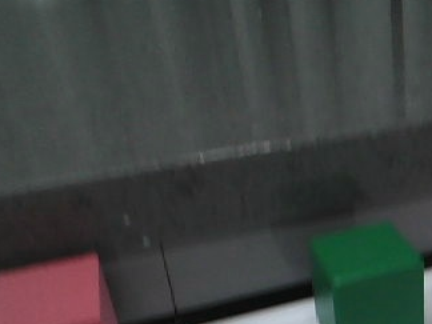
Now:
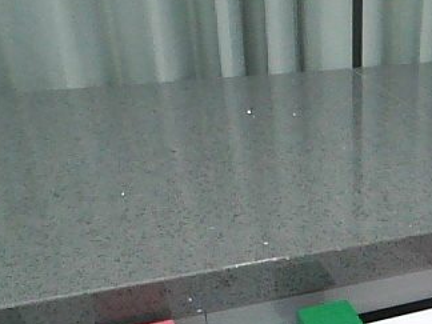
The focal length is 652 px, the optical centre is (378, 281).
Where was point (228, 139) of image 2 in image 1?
[222, 35]
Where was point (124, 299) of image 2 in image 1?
[10, 219]
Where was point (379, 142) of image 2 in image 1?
[430, 30]
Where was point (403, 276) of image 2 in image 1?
out of view
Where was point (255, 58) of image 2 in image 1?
out of view
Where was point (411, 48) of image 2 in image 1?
out of view
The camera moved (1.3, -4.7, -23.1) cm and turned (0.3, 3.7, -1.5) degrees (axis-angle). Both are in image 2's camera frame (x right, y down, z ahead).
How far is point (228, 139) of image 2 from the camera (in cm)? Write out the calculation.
Match in image 1: (222, 35)
Lens distortion: small
With the camera's turn undone = (222, 35) rotated by (-0.3, -3.7, 1.5) degrees = (184, 30)
Shift in y = 30 - 139 = -109 px
Pixels from centre = 30 - 281 = -251 px
Depth = (focal length * move down - pixels from centre * move ahead) / shift = (652 * (-4.7) - (-251) * (-23.1)) / (-109) = (-3064.4 - 5798.1) / (-109) = -8862.5 / (-109) = 81.3 cm
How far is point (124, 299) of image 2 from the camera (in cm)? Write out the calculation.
Match in image 1: (10, 219)
Lens distortion: small
With the camera's turn undone = (10, 219) rotated by (-0.3, -3.7, 1.5) degrees = (-46, 209)
Shift in x = -46 - 124 = -170 px
Pixels from centre = -46 - 378 = -424 px
Depth = (focal length * move right - pixels from centre * move ahead) / shift = (652 * 1.3 - (-424) * (-23.1)) / (-170) = (847.6 - 9794.4) / (-170) = -8946.8 / (-170) = 52.6 cm
